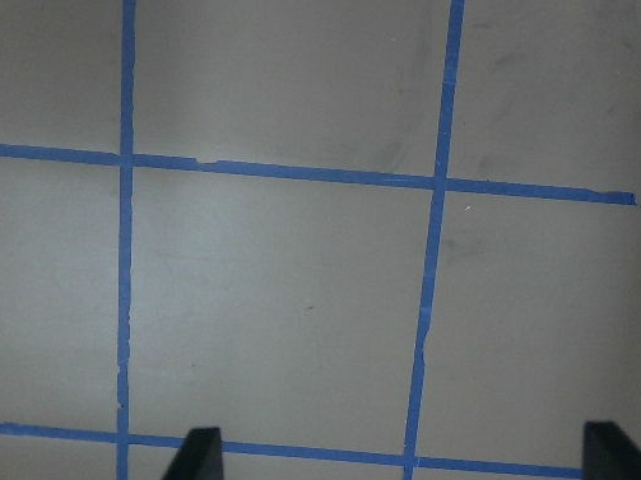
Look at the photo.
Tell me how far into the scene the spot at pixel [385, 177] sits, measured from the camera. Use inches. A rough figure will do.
18 inches
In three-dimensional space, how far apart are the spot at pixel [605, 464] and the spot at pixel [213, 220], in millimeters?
381 millimeters
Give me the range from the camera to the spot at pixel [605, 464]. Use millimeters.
130 millimeters
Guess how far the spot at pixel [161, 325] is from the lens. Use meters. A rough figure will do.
0.50 meters
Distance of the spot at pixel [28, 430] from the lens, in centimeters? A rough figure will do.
53 centimeters
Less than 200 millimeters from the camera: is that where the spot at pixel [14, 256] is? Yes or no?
no
